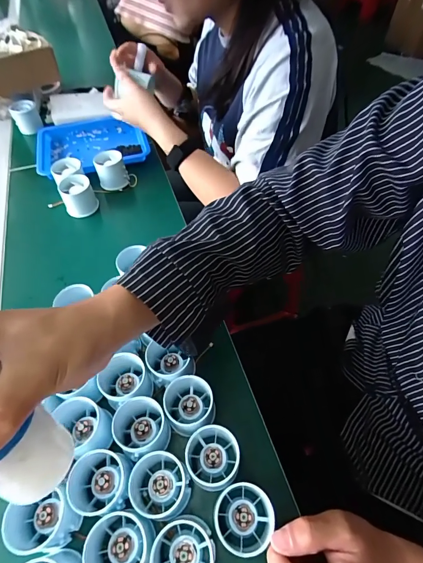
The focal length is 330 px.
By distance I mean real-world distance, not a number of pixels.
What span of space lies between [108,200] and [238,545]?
0.548m

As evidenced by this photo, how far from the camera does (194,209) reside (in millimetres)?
864

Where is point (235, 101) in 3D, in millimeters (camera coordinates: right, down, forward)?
(41, -311, 554)

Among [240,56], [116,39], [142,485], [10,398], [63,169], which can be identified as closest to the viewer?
[10,398]

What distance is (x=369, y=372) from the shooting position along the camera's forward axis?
20.72 inches

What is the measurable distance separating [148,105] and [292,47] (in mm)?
228

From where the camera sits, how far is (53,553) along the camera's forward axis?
312 millimetres

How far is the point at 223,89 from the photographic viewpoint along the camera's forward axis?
22.33 inches

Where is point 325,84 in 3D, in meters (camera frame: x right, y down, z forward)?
(0.181, -0.315, 0.510)

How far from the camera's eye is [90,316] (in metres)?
0.235

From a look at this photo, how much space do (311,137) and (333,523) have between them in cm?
50.1

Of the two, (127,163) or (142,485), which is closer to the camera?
(142,485)

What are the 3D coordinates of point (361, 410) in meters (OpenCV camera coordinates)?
(0.232, 0.199, 0.513)

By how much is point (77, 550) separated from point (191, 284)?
0.278 m

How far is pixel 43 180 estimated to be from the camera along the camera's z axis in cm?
66.3

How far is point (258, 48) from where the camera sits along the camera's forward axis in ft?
1.612

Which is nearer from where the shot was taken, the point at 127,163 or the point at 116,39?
the point at 127,163

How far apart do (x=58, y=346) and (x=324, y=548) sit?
0.260 metres

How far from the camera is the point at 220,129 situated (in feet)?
1.969

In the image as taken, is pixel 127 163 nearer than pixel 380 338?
No

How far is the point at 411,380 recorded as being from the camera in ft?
1.534

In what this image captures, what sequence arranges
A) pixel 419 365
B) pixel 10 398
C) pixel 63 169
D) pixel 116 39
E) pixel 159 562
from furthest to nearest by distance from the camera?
pixel 116 39, pixel 63 169, pixel 419 365, pixel 159 562, pixel 10 398

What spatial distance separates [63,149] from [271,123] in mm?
472
